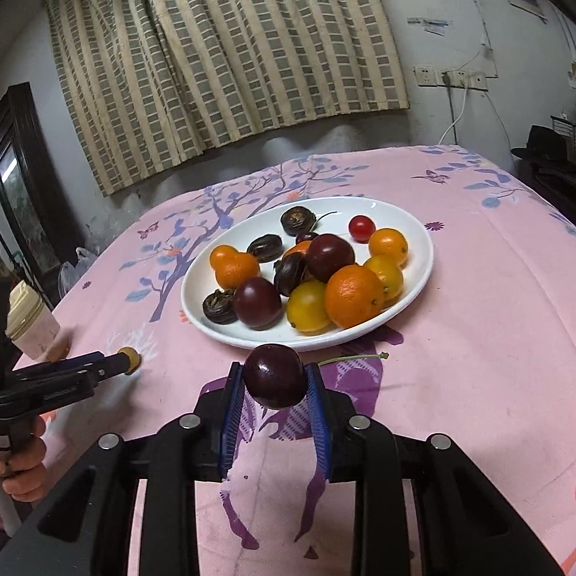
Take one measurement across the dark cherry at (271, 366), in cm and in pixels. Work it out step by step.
Actual size ~ 3.0 cm
Endpoints: (264, 344), (284, 408)
Size in pixels = sqrt((284 - 264)**2 + (408 - 344)**2) = 67 px
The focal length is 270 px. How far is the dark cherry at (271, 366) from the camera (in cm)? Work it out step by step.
Depth = focal length * actual size / size in pixels = 270 * 3.0 / 67 = 12.1 cm
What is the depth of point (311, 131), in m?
0.913
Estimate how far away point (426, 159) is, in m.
0.464
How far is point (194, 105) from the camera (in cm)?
77.0
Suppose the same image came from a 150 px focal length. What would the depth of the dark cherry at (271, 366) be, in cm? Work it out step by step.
Depth = focal length * actual size / size in pixels = 150 * 3.0 / 67 = 6.7 cm
